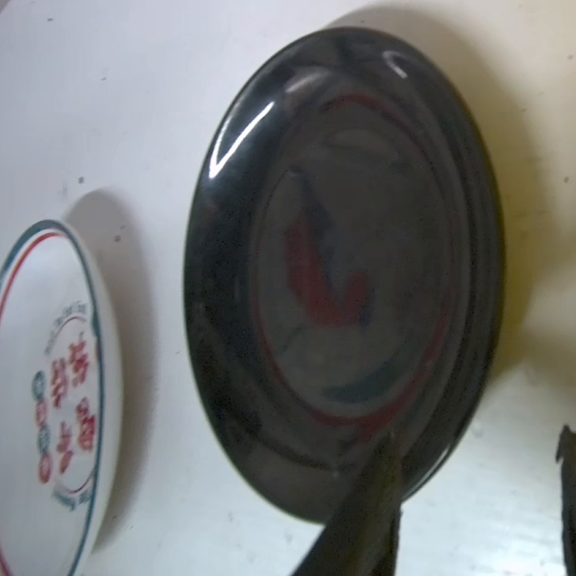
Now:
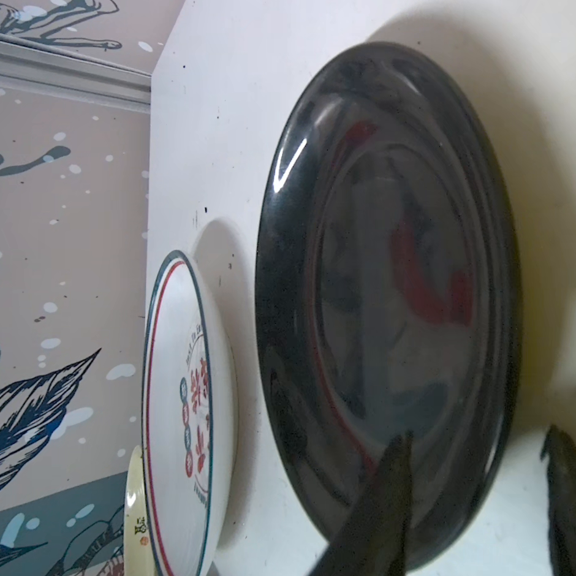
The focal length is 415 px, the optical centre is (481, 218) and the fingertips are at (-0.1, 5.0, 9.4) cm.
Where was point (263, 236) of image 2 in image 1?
[198, 206]
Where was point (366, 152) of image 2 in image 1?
[335, 129]
